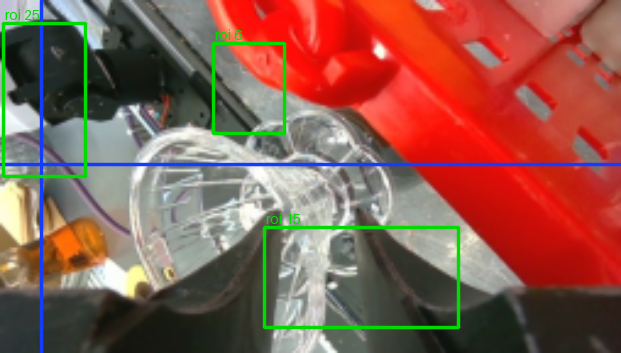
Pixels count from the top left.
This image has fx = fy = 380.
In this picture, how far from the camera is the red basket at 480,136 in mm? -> 58mm
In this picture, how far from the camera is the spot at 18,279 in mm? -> 608mm
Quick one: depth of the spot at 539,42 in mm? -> 131mm
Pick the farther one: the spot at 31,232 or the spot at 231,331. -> The spot at 31,232
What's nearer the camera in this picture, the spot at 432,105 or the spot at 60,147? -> The spot at 432,105
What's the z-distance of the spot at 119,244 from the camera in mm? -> 642mm
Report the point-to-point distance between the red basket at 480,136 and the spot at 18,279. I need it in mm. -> 750mm
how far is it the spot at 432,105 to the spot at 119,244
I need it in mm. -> 682mm
